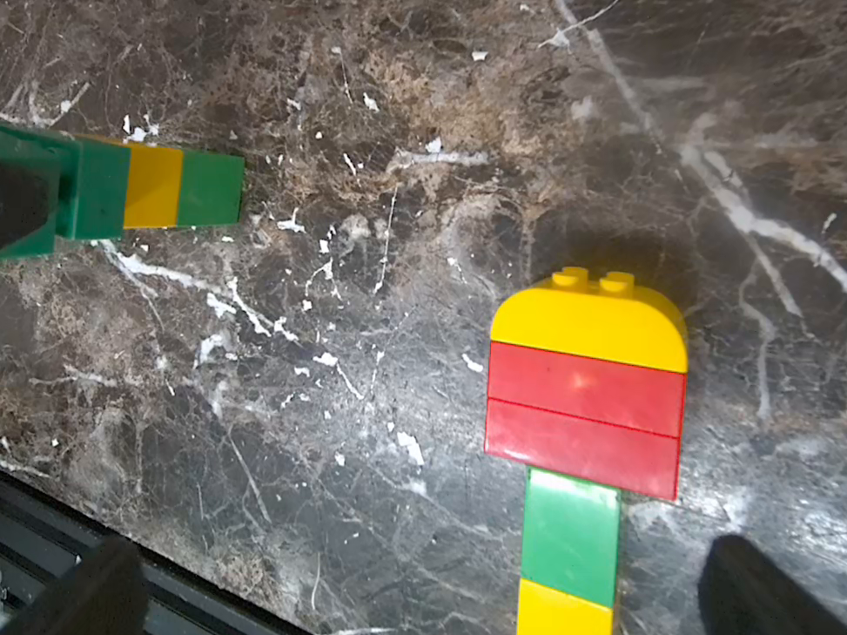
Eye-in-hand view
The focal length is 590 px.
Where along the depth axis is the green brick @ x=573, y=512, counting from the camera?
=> Depth: 19.7 cm.
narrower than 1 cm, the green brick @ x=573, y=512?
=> no
